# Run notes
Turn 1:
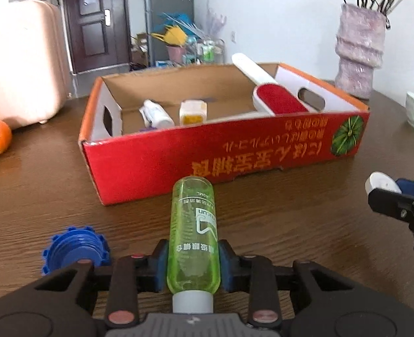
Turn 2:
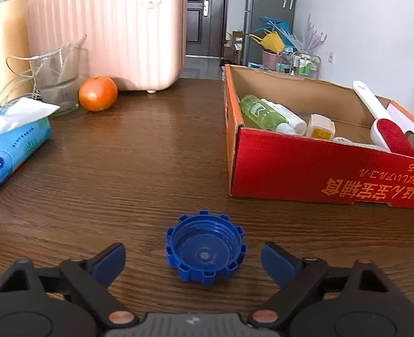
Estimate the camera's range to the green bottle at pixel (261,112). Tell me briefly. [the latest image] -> Approximately 32.0 cm.
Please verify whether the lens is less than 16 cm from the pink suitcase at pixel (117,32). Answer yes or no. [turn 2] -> No.
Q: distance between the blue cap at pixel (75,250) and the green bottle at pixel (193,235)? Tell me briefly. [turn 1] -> It's about 10.2 cm.
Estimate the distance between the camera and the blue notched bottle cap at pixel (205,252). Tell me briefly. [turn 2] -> That's 16.0 cm.
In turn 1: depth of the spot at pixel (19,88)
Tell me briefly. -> Somewhere near 31.6 cm.
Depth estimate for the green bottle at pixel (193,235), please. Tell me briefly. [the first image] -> About 13.5 cm from the camera.
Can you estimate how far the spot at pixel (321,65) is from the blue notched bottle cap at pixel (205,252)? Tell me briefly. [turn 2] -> That's roughly 203.8 cm.
